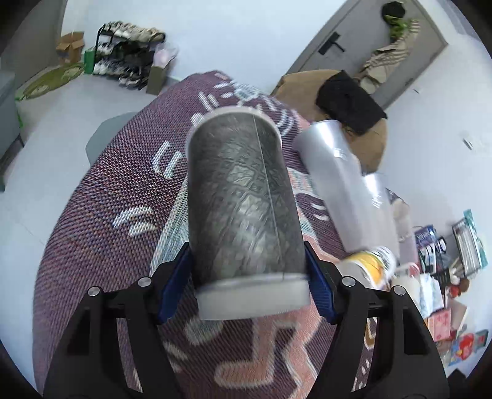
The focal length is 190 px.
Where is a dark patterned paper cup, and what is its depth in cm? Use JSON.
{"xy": [246, 245], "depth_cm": 8.8}
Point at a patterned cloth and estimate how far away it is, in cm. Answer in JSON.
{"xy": [122, 223], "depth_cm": 12.0}
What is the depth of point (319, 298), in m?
0.08
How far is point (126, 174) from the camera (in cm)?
13.6
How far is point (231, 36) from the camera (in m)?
1.03
